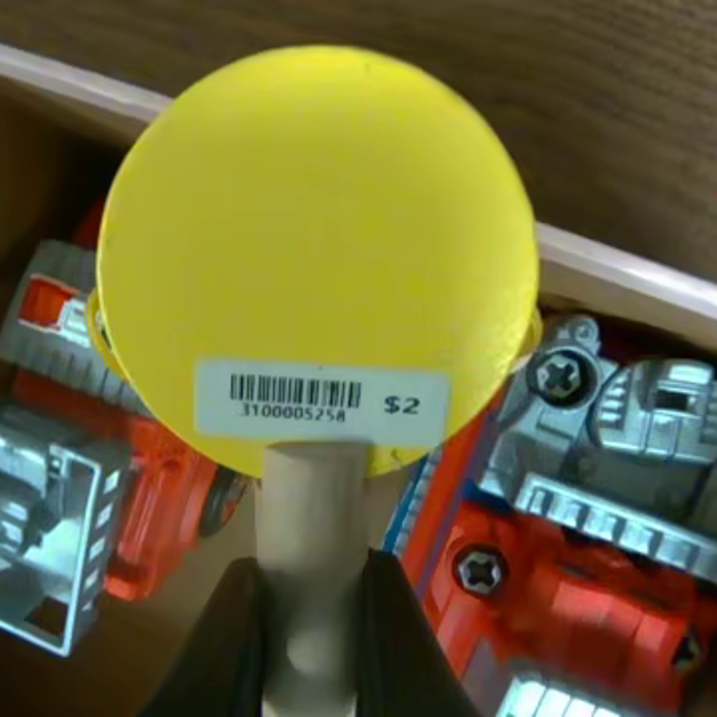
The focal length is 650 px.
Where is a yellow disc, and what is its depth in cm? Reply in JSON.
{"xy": [319, 228], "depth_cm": 7.5}
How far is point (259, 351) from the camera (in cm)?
7.8
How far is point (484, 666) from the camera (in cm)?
12.6
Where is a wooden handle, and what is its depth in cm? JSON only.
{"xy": [309, 518], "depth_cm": 8.0}
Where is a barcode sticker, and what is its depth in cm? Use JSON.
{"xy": [265, 399], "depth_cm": 8.0}
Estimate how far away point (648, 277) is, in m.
0.086
